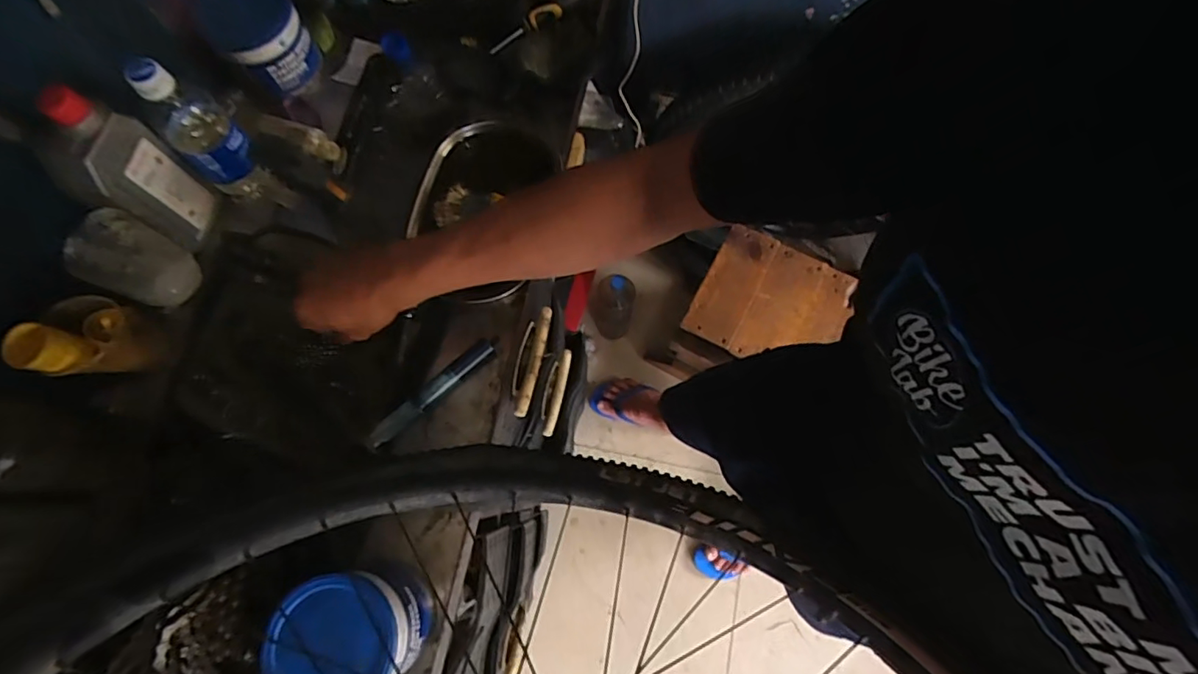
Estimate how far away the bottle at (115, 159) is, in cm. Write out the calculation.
Edge pixels: (40, 112), (217, 198)
Actual span across the view ~ 18.9 cm
Span in pixels = sqrt((217 - 40)**2 + (198 - 112)**2) = 197 px
Focal length ~ 550 px
Depth = focal length * actual span / span in pixels = 550 * 18.9 / 197 = 52.8 cm
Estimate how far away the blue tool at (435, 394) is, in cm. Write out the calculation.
Edge pixels: (368, 444), (495, 341)
Actual span across the view ~ 16.5 cm
Span in pixels = sqrt((495 - 368)**2 + (444 - 341)**2) = 164 px
Depth = focal length * actual span / span in pixels = 550 * 16.5 / 164 = 55.3 cm
